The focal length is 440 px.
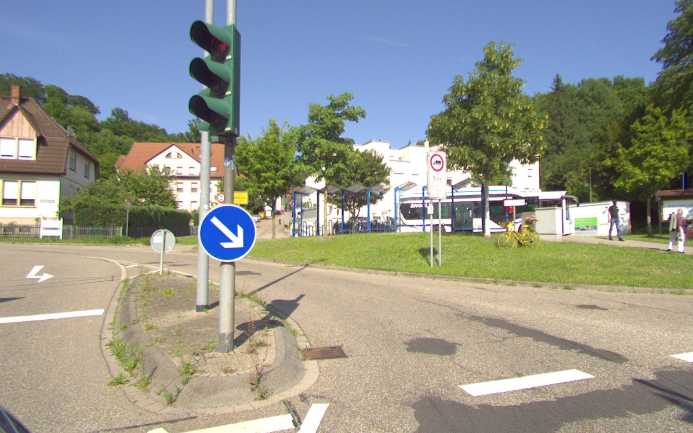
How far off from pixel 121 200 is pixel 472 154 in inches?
1139

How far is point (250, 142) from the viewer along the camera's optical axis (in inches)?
998

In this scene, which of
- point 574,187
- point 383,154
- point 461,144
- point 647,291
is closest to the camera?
point 647,291

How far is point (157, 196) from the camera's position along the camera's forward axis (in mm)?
57572

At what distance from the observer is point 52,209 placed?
33.7 meters

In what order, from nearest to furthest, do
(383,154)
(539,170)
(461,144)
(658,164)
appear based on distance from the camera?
(461,144)
(658,164)
(383,154)
(539,170)

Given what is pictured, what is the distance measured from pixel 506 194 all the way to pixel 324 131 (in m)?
12.2

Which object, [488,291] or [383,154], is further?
[383,154]

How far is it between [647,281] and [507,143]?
26.0 feet

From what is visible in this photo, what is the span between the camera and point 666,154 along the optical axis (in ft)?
69.5

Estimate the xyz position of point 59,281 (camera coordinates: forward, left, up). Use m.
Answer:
(12.20, 7.75, -1.71)

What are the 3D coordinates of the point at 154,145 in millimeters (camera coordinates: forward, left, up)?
(76043, 32643, 11779)

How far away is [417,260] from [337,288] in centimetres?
529

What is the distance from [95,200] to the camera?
3322 cm

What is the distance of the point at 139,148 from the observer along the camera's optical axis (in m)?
75.6

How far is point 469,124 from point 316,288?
33.4 feet

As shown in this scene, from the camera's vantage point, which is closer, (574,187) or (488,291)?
(488,291)

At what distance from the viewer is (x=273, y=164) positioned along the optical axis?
80.6 ft

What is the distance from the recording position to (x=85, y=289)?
35.5ft

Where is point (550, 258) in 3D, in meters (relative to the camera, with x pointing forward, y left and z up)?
(13.80, -6.56, -1.32)

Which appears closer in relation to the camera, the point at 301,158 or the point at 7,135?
the point at 301,158

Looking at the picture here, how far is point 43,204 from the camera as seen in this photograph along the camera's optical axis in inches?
1322

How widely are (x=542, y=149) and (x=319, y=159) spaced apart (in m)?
10.3
